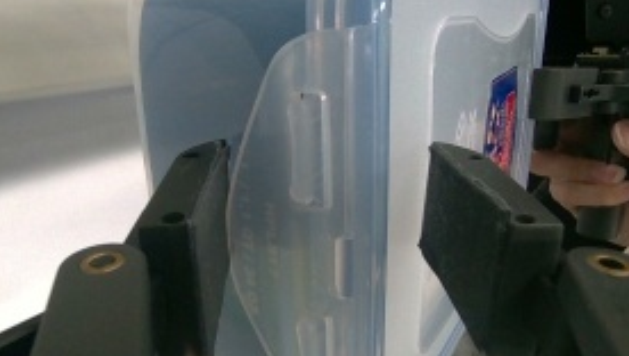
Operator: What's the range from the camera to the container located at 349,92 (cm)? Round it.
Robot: Depth: 10 centimetres.
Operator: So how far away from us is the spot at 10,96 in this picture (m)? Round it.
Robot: The camera is 0.28 metres from the spot at 10,96.
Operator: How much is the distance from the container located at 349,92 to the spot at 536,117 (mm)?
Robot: About 162 millimetres, straight-line.
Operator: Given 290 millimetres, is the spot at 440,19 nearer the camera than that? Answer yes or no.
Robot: yes
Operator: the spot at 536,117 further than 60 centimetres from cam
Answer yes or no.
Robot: no
